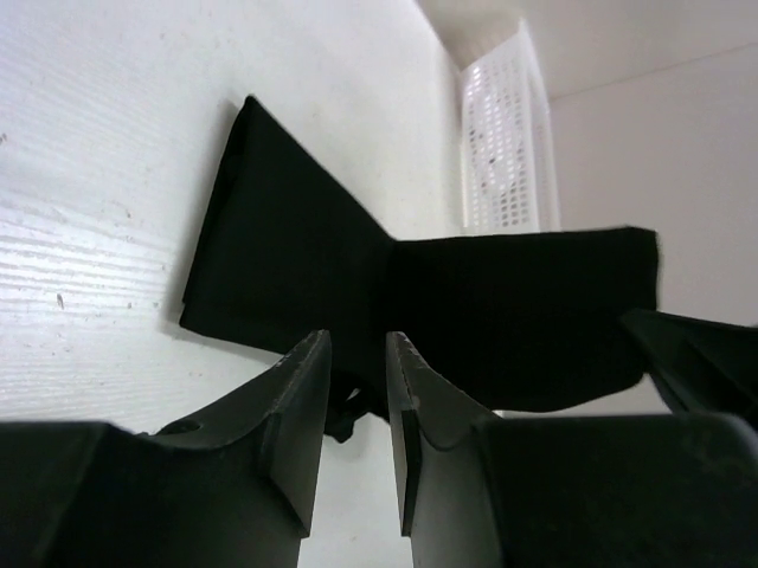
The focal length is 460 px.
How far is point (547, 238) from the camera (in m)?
0.299
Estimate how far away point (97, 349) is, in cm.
19.9
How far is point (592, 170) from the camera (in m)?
0.785
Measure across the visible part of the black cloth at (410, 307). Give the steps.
Real span ≈ 26.6 cm
Edge pixels: (200, 237), (635, 382)
Apparent span = √((635 − 200)² + (382 − 237)²) = 459 px
